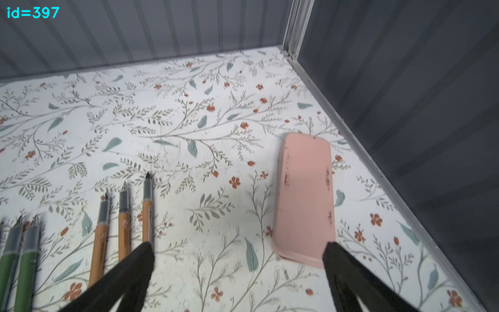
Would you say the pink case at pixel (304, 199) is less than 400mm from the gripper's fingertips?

yes

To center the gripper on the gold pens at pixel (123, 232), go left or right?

left

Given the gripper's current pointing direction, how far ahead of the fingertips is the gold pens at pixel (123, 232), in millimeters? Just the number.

85

